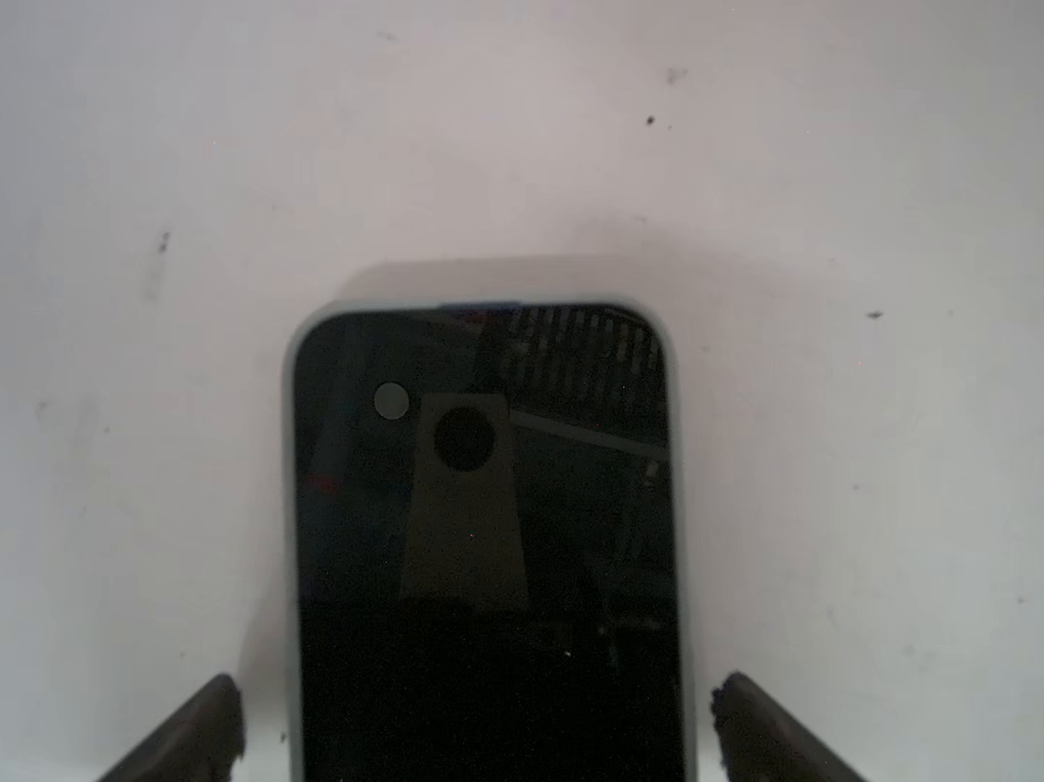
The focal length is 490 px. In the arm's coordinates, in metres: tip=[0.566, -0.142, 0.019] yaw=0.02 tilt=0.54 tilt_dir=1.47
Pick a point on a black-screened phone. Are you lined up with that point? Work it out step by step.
Black-screened phone: at (483, 560)
Going straight down, the gripper lands at: (472, 702)
Error right in the picture ≈ 0.002 m
Error up in the picture ≈ 0.027 m
Picture right, in the arm's axes = (cos(yaw), sin(yaw)) = (cos(0.02), sin(0.02)) = (1.000, 0.020)
Picture up, in the arm's axes = (-sin(yaw), cos(yaw)) = (-0.020, 1.000)
Move = error right · picture right + error up · picture up = 0.002 · (1.000, 0.020) + 0.027 · (-0.020, 1.000) = (0.001, 0.027) m
New position = tip + move = (0.566, -0.142) + (0.001, 0.027) = (0.567, -0.115) m
Distance to move = √(0.001² + 0.027²) = 0.027 m
Lined up (within 0.02 m)? 0.027 ≥ 0.02, so no
